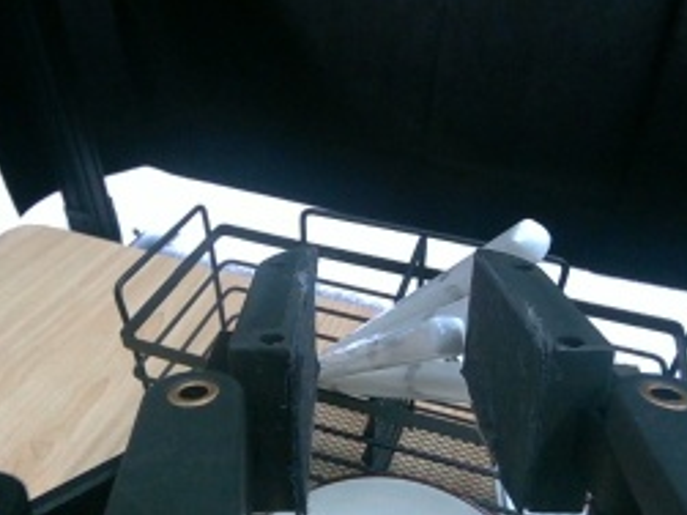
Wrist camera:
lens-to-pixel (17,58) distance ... 1.206 metres
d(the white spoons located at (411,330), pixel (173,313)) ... 0.314 metres
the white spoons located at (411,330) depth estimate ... 0.147 metres
